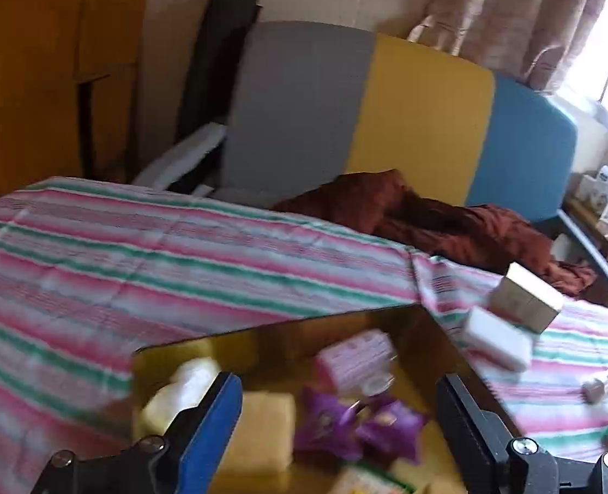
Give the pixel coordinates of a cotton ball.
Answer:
(600, 386)

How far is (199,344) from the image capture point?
0.256 metres

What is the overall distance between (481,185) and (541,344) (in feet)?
2.239

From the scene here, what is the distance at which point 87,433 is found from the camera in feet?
0.679

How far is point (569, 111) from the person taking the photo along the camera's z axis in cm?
100.9

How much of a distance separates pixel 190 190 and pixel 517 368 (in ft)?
3.247

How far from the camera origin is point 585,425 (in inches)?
10.21

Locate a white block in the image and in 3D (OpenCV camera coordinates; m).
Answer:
(496,342), at (0.224, 0.107, 0.334)

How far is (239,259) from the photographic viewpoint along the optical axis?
421 millimetres

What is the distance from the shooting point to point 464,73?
0.831m

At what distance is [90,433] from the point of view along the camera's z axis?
0.682 ft

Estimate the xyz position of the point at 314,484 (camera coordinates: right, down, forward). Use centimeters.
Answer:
(0.4, 17.8, 20.7)

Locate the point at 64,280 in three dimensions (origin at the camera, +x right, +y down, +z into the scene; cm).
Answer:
(-30.7, 3.1, 34.5)

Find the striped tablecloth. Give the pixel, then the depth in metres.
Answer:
(120, 277), 0.365 metres

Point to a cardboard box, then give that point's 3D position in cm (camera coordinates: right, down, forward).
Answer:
(524, 299), at (31.0, 6.6, 39.4)

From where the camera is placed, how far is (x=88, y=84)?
2.722ft

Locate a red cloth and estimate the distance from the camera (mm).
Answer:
(447, 222), 608 mm

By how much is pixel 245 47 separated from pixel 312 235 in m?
0.737

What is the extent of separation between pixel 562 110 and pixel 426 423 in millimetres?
1176

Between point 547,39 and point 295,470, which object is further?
point 547,39

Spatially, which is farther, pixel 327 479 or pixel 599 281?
pixel 599 281

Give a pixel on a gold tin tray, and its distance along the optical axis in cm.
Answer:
(283, 328), 28.1 cm

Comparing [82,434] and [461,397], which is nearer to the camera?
[461,397]
